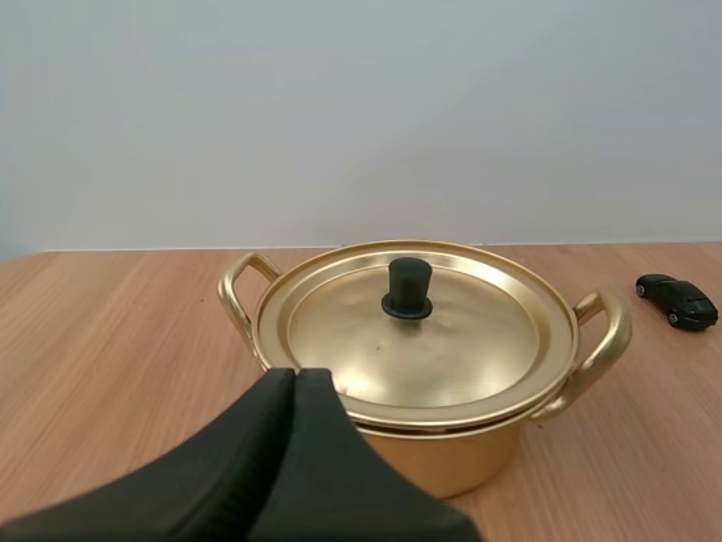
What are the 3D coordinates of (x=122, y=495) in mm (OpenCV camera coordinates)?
(-29, 27, 62)

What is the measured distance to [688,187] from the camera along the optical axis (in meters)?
0.47

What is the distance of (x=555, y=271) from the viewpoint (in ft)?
1.51

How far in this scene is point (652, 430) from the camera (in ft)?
0.98

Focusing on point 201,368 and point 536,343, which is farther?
point 201,368

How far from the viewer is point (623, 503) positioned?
259 millimetres

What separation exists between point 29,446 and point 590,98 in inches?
18.84

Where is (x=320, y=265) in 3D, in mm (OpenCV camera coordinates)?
(-26, -3, 322)

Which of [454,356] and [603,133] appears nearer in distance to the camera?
[454,356]

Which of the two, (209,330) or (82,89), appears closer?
(209,330)

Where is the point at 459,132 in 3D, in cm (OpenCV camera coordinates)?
(8.6, -12.1, 44.5)

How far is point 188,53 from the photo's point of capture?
40.8 cm

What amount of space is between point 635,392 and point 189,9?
0.42 meters

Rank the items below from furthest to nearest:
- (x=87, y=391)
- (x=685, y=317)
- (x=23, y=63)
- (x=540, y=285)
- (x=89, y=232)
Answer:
(x=89, y=232) > (x=23, y=63) > (x=685, y=317) > (x=87, y=391) > (x=540, y=285)

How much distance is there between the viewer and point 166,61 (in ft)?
1.35

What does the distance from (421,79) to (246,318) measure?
0.26 m

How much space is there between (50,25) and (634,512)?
1.680 ft

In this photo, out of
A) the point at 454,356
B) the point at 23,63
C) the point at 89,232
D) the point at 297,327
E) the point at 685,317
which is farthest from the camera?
the point at 89,232

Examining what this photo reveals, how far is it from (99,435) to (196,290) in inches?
6.34

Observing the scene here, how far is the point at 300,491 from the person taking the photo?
0.06m

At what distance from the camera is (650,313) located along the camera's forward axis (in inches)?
15.82

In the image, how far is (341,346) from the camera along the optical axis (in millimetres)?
256

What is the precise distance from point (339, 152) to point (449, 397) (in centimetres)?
28.5
